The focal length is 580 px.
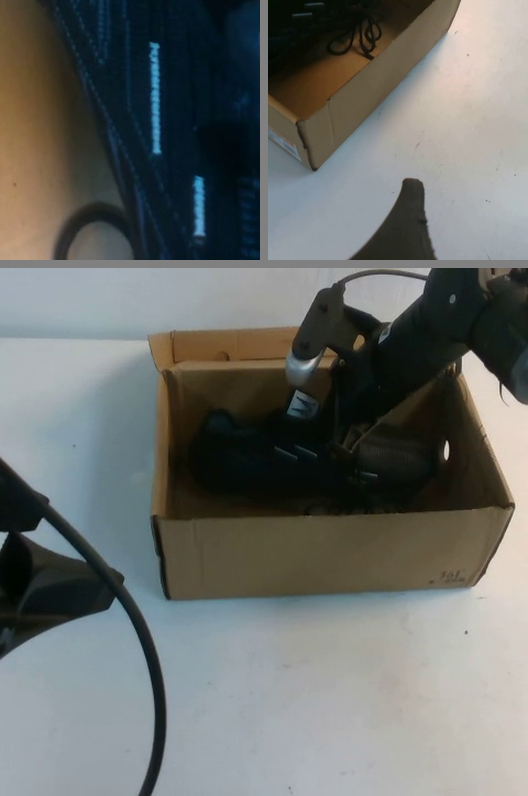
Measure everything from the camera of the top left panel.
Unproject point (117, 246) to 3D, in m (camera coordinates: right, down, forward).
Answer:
(-0.005, 0.042, 0.212)

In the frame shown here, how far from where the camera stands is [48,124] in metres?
0.211

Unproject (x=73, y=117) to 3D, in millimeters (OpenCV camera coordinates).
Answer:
(-21, -5, 213)

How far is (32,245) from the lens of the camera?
20.5cm

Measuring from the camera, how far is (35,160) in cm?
20.9

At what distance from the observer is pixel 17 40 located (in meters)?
0.212

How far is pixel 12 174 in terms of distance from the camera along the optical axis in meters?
0.206

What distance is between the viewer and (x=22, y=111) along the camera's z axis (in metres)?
0.209

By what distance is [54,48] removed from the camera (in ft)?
0.702

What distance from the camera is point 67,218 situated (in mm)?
209

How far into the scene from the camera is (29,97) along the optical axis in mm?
210

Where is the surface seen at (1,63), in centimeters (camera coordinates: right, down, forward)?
(-4.7, -2.4, 21.0)
